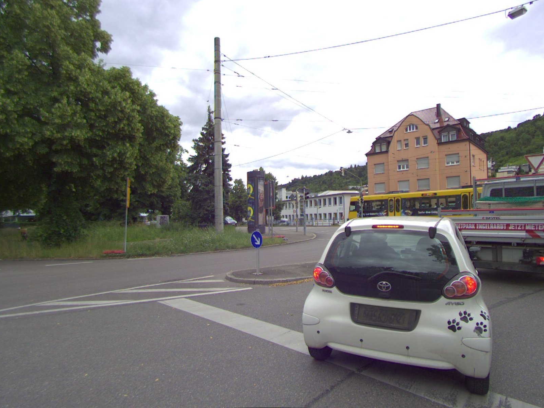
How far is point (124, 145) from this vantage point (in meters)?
15.3

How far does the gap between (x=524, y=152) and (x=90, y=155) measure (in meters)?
19.8

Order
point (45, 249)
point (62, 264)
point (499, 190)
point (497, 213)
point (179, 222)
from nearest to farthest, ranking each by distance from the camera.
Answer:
point (497, 213) → point (499, 190) → point (62, 264) → point (45, 249) → point (179, 222)

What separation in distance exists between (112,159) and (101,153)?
598 mm

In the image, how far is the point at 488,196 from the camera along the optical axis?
8.84 metres

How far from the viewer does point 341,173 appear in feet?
116

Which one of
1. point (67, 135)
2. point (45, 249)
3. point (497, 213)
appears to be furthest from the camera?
point (45, 249)

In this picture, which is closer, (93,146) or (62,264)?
(62,264)

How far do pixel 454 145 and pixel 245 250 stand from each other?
4504 centimetres

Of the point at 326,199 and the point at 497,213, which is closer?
the point at 497,213

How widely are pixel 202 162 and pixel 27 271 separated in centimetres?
2302

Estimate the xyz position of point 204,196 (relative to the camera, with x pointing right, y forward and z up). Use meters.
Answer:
(-6.31, 31.25, 0.70)

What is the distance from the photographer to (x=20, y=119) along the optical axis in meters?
14.4

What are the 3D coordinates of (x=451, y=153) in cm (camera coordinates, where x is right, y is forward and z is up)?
(2629, 4932, 705)

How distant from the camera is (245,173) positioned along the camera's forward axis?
2689cm

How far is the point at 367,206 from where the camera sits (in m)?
38.5

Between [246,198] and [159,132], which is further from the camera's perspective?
[246,198]

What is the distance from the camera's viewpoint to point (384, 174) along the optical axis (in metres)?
55.6

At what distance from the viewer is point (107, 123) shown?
49.8ft

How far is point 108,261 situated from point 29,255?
5615mm

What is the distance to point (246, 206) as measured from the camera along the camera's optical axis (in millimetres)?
26860

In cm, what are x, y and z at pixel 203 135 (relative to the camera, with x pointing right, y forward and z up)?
(-656, 3225, 632)

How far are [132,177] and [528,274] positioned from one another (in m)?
18.0
